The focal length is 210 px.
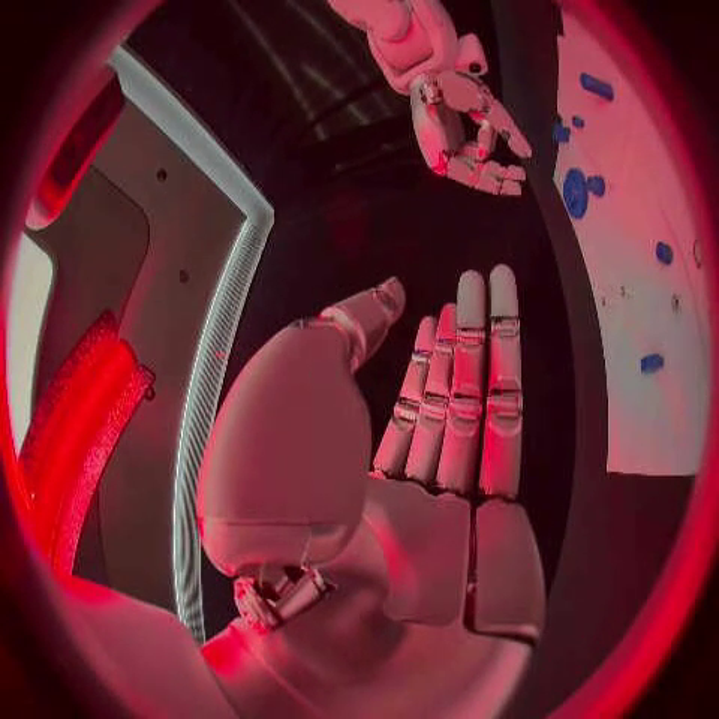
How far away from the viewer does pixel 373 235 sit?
0.92 meters

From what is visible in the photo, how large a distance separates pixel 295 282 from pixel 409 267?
2.105 ft

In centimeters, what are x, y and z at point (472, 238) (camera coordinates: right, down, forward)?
(44.5, -38.6, 68.9)

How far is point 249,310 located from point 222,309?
0.20 meters

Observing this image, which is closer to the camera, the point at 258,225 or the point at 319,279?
the point at 319,279

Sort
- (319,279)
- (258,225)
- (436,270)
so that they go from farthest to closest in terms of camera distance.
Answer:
(258,225) → (319,279) → (436,270)

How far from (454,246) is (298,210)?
117.3cm

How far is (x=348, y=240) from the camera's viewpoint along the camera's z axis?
99.1 cm

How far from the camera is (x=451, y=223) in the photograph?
2.470 ft

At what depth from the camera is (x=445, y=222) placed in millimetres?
768

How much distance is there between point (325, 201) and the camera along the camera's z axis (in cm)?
120.4

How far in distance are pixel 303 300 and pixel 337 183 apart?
77.6 centimetres

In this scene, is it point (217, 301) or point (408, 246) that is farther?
point (217, 301)

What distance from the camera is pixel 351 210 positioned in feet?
3.46

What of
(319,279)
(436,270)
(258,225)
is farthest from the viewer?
(258,225)

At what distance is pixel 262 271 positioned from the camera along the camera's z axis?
130.0 centimetres

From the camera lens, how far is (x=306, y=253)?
1116 mm

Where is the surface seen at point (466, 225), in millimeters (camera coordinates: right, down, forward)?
(443, -451, 719)

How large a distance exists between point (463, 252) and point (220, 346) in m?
1.43

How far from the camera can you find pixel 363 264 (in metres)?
0.90

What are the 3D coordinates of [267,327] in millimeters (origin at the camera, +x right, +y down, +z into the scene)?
(-540, -145, 1085)

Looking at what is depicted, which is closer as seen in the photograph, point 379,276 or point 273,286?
point 379,276

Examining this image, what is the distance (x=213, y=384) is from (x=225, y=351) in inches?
7.55
